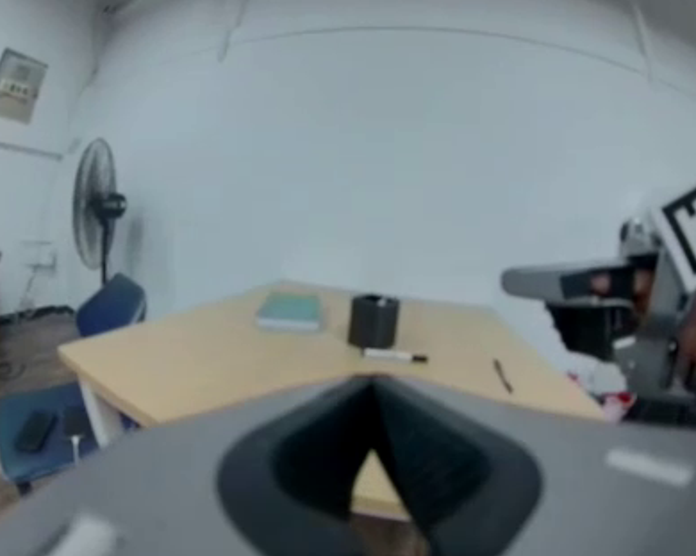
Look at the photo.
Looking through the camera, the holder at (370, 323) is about fifty-nine centimetres away.
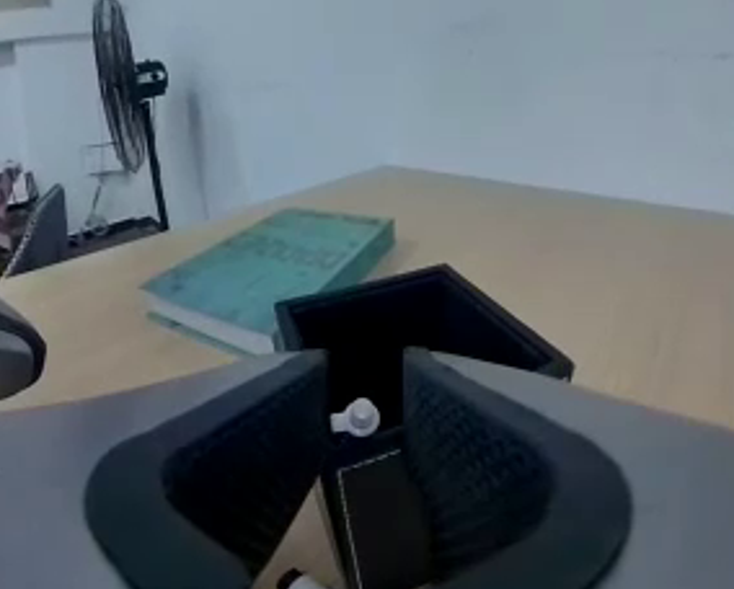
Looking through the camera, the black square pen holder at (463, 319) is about eighteen centimetres away.
